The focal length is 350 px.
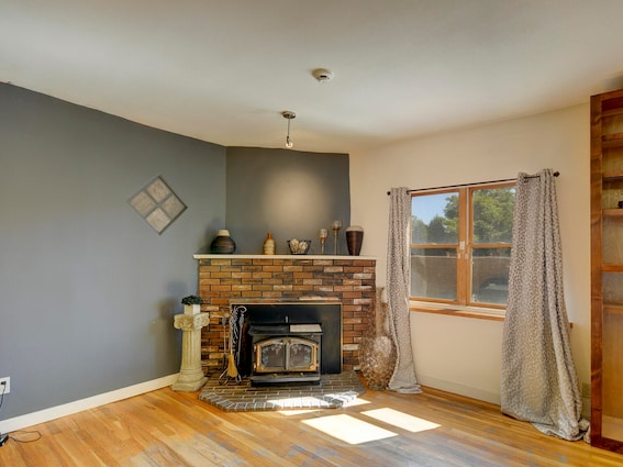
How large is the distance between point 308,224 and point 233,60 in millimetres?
2205

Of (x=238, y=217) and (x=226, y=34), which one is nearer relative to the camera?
(x=226, y=34)

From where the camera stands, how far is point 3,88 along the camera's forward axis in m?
2.61

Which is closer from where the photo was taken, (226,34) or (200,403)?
(226,34)

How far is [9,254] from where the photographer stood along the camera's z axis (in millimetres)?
2630

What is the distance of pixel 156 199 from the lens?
3.49m

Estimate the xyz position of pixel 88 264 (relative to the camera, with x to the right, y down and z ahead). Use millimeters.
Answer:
(-1884, 260, 3021)

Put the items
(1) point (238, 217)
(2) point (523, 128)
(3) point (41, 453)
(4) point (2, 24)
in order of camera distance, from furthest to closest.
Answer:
(1) point (238, 217), (2) point (523, 128), (3) point (41, 453), (4) point (2, 24)

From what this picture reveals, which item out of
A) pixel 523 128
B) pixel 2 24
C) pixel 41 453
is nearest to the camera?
pixel 2 24

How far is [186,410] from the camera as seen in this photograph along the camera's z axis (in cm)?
298

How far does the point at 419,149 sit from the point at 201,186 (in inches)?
93.5

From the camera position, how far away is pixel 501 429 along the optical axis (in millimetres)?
2590

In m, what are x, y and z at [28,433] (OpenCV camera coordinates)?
(-2.05, 1.45, 2.60)

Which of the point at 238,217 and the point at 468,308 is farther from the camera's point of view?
the point at 238,217

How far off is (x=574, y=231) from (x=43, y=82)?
4.16 meters

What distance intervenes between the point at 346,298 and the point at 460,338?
122 cm

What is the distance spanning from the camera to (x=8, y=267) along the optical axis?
2.62 meters

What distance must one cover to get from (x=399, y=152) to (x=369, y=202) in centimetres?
64

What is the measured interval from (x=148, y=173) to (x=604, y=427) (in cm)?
433

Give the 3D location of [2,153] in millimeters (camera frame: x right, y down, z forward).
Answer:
(-2236, -583, 2612)

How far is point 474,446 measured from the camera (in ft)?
7.72

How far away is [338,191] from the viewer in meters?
4.16

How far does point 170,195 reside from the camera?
3.61 m
